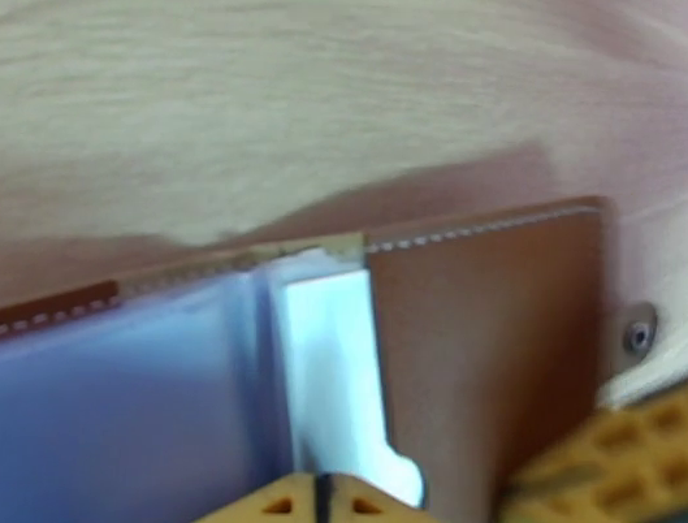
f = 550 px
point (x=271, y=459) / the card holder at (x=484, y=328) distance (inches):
1.8
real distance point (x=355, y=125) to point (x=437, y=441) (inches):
2.4
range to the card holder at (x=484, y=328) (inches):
3.9
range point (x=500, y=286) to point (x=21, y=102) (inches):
3.5
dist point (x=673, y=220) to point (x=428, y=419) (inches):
5.2
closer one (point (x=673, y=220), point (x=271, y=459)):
point (x=271, y=459)
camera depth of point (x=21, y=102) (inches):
2.7
